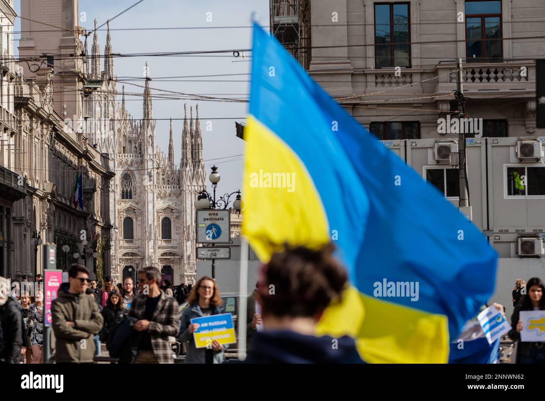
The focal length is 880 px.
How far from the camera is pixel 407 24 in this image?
22922 millimetres

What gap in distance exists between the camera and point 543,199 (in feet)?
68.8

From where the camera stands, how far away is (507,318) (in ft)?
56.8

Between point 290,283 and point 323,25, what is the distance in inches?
756

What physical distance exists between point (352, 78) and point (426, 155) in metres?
3.10

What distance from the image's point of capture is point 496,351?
8484 mm

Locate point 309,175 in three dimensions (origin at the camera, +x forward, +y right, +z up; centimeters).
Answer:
(598, 25, 17)

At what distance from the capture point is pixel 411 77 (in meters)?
22.7

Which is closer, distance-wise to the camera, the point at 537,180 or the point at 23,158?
the point at 537,180

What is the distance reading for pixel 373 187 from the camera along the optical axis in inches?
238

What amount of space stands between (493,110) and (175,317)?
16266 millimetres

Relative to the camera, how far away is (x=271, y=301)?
4.14 m

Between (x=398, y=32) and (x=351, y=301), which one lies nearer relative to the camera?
(x=351, y=301)

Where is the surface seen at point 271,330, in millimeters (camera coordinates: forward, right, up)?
(3969, -5, -584)

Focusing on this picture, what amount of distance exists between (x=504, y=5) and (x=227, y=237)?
11355mm

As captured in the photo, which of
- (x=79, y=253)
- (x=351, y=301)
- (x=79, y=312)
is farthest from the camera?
(x=79, y=253)

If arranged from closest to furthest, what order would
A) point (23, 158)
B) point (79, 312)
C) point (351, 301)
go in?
point (351, 301), point (79, 312), point (23, 158)

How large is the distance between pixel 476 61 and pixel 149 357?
16533mm

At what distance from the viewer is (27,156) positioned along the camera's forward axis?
4897 cm

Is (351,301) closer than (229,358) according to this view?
Yes

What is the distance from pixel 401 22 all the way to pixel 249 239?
18.6 metres

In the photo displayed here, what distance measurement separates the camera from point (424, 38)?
22.8 meters

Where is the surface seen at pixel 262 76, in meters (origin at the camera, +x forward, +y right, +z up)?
(5.87, -0.07, 0.83)
